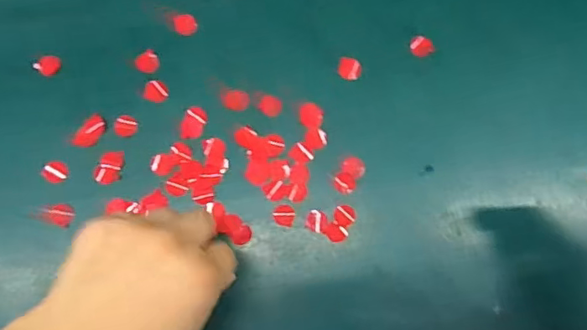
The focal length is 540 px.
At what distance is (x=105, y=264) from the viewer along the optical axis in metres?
0.275

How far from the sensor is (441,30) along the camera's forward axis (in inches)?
16.63

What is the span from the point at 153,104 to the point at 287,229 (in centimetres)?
14.0

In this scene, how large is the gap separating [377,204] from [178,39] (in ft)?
0.656

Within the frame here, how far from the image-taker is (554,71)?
1.384 ft

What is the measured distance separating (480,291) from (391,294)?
0.065 meters

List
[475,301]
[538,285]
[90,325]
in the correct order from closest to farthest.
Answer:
[90,325] → [475,301] → [538,285]

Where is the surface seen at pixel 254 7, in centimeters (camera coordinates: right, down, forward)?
(-3.1, -12.4, 42.7)

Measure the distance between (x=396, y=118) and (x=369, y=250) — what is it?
0.101 m

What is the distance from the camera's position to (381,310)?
0.389 m

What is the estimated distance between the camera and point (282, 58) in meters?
0.419

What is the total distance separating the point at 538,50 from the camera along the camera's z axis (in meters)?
0.425

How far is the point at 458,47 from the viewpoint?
16.62 inches

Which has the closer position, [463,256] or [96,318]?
[96,318]

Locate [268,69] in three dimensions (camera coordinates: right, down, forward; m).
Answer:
(-0.019, -0.074, 0.417)

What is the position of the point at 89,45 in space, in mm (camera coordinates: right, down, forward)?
(-158, -93, 420)

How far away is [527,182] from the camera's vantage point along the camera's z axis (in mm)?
405

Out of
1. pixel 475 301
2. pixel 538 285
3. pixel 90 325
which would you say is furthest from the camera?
pixel 538 285

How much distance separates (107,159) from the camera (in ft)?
1.330

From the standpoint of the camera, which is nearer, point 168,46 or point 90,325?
point 90,325

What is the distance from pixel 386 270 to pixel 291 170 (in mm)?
100

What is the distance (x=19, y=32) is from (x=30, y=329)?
0.254 metres

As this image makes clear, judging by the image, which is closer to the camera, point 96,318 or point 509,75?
point 96,318
